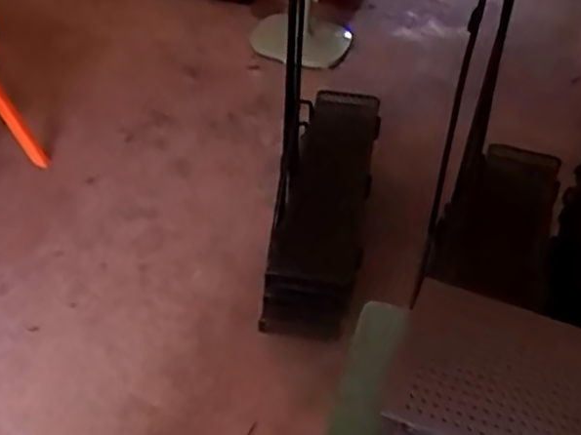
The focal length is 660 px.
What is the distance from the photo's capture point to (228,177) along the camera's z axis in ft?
5.105

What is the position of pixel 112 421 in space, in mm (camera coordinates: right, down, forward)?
(-288, 332, 1082)

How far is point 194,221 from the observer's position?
4.671 feet

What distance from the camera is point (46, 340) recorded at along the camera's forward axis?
3.873ft

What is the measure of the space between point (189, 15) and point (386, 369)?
1584 mm

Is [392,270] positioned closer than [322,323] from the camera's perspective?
No

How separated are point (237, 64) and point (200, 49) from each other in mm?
107

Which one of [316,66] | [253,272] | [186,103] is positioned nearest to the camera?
[253,272]

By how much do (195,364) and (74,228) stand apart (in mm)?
419

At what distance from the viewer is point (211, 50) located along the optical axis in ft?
5.911

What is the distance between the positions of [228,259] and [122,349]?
287 millimetres

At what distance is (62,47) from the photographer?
176.7 cm

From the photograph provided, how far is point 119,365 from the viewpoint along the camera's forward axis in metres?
1.166

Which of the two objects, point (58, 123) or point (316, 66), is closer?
point (58, 123)

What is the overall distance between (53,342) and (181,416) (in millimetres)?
271

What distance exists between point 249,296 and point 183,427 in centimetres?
29.6

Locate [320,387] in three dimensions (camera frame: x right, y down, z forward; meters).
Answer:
(0.052, 0.295, 1.140)

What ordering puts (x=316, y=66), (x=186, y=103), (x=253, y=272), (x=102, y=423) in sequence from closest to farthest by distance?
(x=102, y=423)
(x=253, y=272)
(x=186, y=103)
(x=316, y=66)

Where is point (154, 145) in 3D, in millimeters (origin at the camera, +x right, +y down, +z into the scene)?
(-331, -175, 1622)

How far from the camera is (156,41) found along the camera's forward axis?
181.3 centimetres

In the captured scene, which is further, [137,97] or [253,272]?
[137,97]

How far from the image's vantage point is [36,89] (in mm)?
1648

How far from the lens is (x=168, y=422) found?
109.7cm
